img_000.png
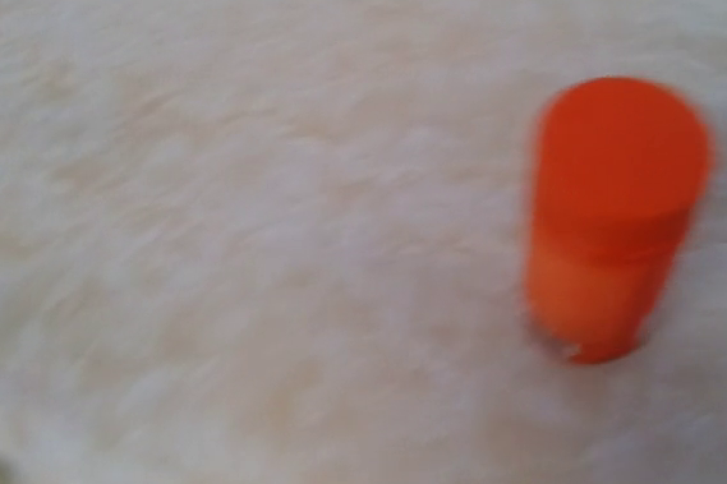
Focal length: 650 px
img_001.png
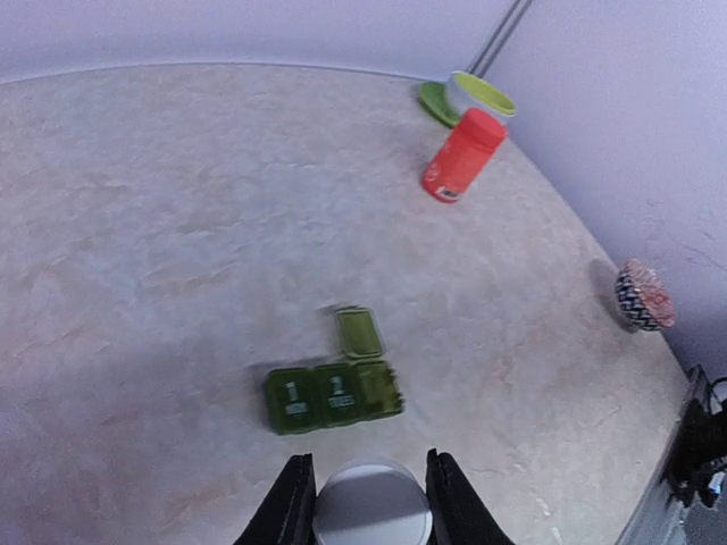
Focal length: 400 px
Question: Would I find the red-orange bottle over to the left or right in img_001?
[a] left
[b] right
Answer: [b] right

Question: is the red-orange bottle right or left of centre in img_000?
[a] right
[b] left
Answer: [a] right

